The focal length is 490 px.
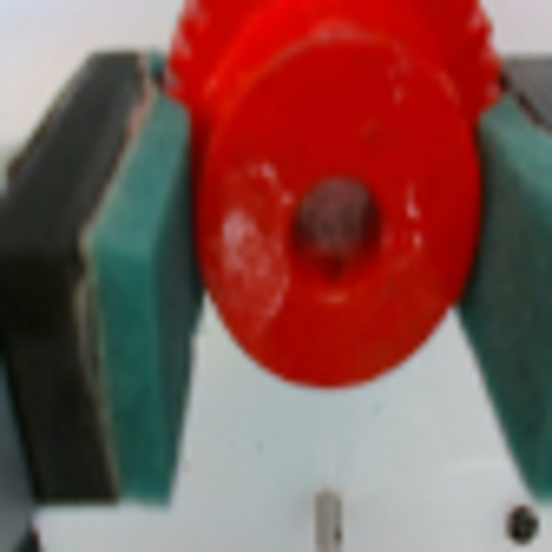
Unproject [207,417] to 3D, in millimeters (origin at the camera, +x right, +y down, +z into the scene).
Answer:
(-37, 73, 249)

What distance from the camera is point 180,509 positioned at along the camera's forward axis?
0.265m

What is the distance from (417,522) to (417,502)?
0.055 feet

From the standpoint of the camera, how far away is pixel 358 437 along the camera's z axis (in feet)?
0.846

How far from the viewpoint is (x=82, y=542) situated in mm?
268

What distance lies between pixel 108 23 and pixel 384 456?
262 mm

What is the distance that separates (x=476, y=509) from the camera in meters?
0.284

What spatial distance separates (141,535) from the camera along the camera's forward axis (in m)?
0.269

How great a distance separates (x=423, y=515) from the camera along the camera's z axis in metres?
0.278

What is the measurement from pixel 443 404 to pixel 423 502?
70mm

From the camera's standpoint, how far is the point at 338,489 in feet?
0.878

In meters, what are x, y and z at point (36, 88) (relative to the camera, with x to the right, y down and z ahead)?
(-0.111, -0.087, 0.203)

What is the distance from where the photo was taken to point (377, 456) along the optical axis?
0.263 meters

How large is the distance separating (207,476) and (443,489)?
14.2cm

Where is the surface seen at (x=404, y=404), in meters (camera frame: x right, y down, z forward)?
(0.067, 0.068, 0.254)

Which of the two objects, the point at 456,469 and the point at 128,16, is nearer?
the point at 128,16

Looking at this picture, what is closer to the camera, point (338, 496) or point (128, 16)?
point (128, 16)

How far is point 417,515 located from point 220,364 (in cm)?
15.9

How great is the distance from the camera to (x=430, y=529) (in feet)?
0.926
